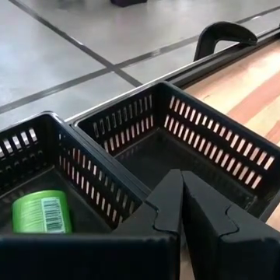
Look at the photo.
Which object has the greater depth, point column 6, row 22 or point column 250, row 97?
point column 6, row 22
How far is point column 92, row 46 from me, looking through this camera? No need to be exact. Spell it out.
seven feet
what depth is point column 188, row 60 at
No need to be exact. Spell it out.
seven feet
